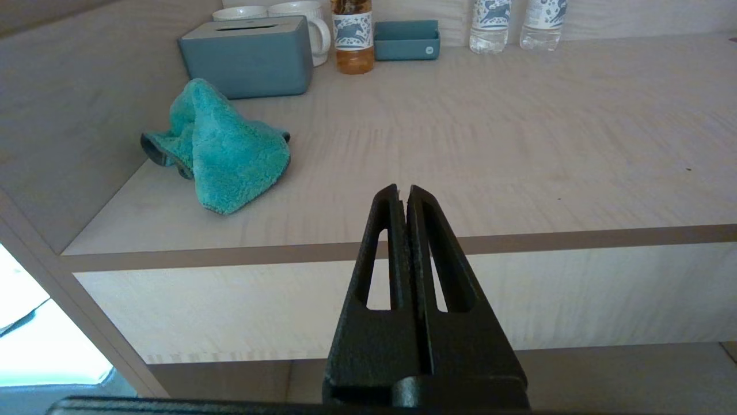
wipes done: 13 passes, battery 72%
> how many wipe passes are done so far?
13 passes are done so far.
> At what distance from the camera does point column 179, row 259 appear? Round it. Reply in plain English.
The camera sees point column 179, row 259 at a depth of 0.32 m.
> In this picture, how far from the camera is the crumpled teal microfibre cloth at pixel column 221, row 150? Round it. Reply in plain English.
The range from the camera to the crumpled teal microfibre cloth at pixel column 221, row 150 is 0.35 m.
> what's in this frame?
A black gripper points at a pale wooden surface with a teal cloth, a grey-blue tissue box, white cups, bottles and a small blue tray on it.
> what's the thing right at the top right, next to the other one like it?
a clear plastic bottle
> Could you estimate how much farther point column 320, row 44 is from the camera than the grey-blue tissue box at pixel column 249, row 55? Round it. Reply in plain English.
From the camera, point column 320, row 44 is more distant than the grey-blue tissue box at pixel column 249, row 55 by 0.11 m.
> How far is it from the crumpled teal microfibre cloth at pixel column 221, row 150 over to the grey-blue tissue box at pixel column 249, row 55? Round it. Reply in plain English.
The crumpled teal microfibre cloth at pixel column 221, row 150 and the grey-blue tissue box at pixel column 249, row 55 sit about 0.22 m from each other.
